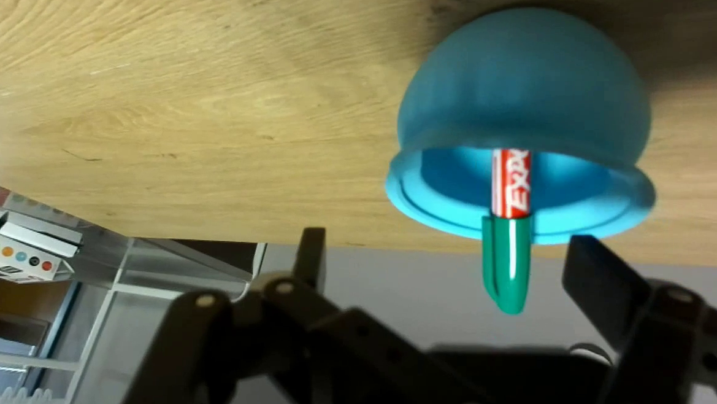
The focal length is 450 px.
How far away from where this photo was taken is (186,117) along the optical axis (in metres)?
0.33

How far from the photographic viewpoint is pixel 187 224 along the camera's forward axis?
63.0cm

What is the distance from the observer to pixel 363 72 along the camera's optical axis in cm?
24.2

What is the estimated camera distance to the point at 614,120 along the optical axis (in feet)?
0.48

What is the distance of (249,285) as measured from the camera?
1083mm

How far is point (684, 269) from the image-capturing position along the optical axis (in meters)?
0.46

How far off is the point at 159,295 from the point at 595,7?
1.29 metres

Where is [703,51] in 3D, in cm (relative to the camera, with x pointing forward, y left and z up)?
(18.9, -14.4, 6.2)

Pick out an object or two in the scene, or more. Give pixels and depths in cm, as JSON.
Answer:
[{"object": "bowl", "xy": [521, 81], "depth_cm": 14.7}, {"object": "green marker", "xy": [511, 259], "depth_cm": 19.1}]

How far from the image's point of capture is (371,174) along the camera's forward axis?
1.175 ft

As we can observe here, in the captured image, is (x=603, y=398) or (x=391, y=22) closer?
(x=603, y=398)

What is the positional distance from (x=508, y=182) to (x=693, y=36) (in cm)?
9.4

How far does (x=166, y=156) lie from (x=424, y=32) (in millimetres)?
284

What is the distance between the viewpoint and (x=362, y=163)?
1.131 ft

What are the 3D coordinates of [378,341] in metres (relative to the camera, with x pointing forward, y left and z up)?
(0.089, -0.004, -0.027)

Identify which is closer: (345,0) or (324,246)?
(324,246)

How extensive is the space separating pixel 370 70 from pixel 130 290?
1.29m

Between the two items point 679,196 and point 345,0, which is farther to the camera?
point 679,196
